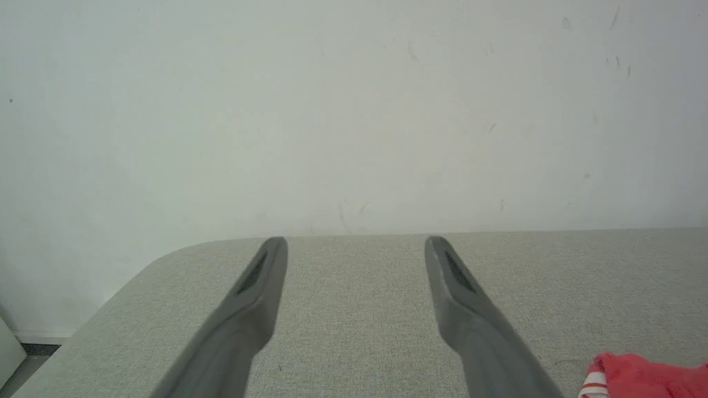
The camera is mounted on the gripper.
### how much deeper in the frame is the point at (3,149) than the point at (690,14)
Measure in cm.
16.8 cm

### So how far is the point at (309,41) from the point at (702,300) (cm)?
50.3 cm

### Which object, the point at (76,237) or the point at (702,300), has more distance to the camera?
The point at (76,237)

